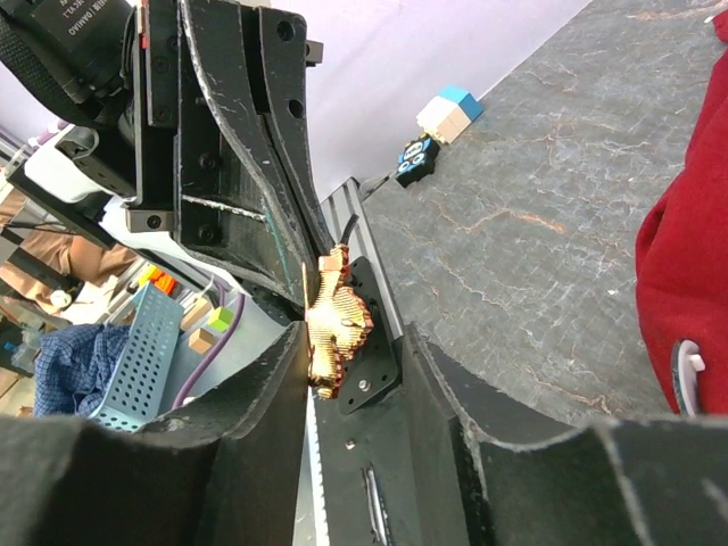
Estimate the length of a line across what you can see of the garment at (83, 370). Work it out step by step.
Actual size ≈ 10.2 cm
Edges: (35, 368), (111, 372)
Size in pixels = sqrt((111 - 35)^2 + (372 - 368)^2) = 76 px
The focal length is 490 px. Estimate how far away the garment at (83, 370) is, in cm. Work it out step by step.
Distance = focal length * actual size / size in pixels = 490 * 10.2 / 76 = 65.8 cm
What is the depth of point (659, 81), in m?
0.431
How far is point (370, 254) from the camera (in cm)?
59.1
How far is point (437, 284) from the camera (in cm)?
47.7
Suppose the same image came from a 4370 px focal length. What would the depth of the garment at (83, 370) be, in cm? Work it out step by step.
Distance = focal length * actual size / size in pixels = 4370 * 10.2 / 76 = 586.5 cm
